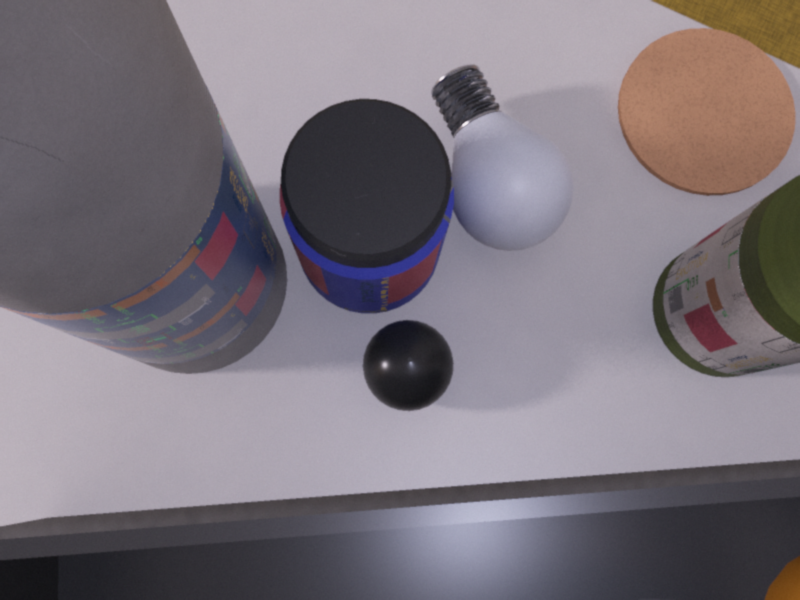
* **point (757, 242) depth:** 27 cm
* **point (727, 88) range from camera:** 39 cm
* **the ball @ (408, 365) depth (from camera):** 32 cm
